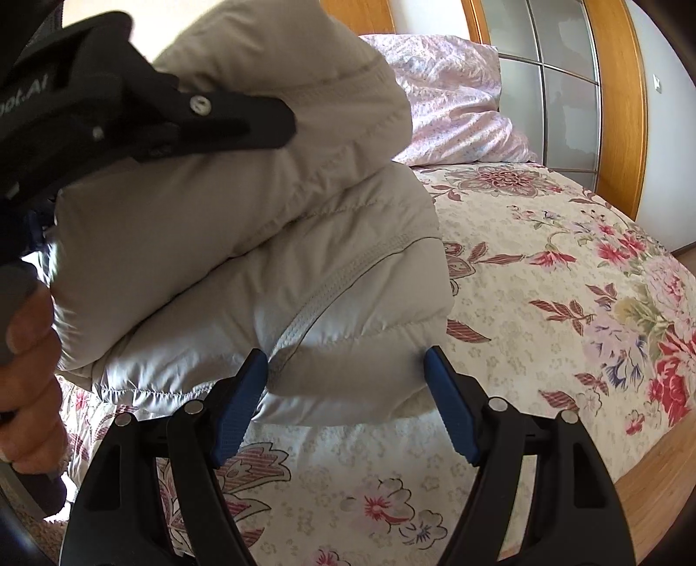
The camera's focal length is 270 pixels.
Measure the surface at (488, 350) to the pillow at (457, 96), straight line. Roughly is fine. About 485mm
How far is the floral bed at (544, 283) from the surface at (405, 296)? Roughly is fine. About 143mm
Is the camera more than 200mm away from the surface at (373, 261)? No
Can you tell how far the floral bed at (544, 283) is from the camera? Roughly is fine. About 168mm
